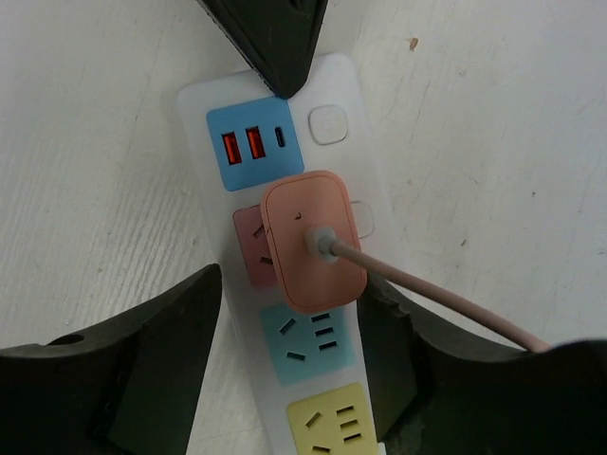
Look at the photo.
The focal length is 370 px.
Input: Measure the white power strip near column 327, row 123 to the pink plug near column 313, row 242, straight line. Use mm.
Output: Close to 66 mm.
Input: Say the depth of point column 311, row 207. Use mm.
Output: About 110 mm.
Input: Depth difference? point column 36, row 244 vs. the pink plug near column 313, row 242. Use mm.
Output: I'd say 64 mm.
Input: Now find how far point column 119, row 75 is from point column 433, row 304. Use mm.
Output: Looks like 190 mm.
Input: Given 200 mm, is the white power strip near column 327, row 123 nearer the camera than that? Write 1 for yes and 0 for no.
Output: 1
